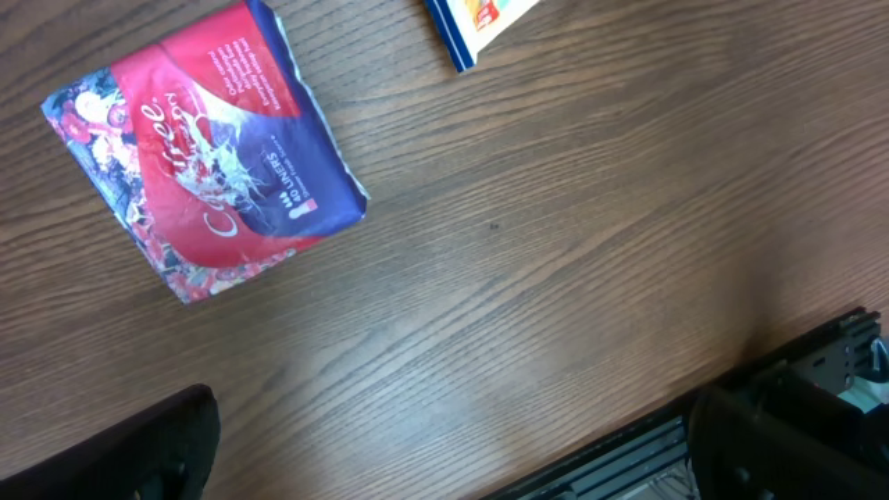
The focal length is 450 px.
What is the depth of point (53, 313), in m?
0.29
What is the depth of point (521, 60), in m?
0.32
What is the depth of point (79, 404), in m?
0.31
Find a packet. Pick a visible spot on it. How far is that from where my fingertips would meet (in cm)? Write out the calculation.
Where the fingertips would meet: pixel (441, 411), depth ≈ 9.5 cm
Packet: pixel (192, 129), depth ≈ 23.0 cm
Forward = object depth - fingertip depth = 23.0 - 9.5 = 13.5 cm
Right of the fingertips ≈ -12.9 cm
Down from the fingertips ≈ -9.6 cm
Distance = √(forward² + right² + down²) = √(13.5² + (-12.9)² + (-9.6)²) = 21.0 cm
